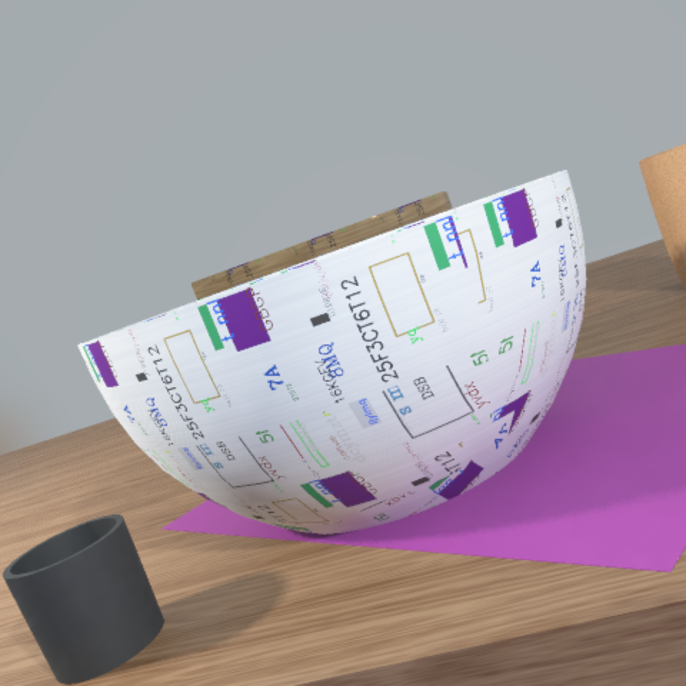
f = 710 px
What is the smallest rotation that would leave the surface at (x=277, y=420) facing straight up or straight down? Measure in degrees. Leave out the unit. 75
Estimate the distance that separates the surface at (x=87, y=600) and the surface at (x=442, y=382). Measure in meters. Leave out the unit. 0.143
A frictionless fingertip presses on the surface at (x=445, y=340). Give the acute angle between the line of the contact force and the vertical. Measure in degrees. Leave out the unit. 77
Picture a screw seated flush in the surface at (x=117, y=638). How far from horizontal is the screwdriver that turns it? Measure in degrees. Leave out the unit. 2
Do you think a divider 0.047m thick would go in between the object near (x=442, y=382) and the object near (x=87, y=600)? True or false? False
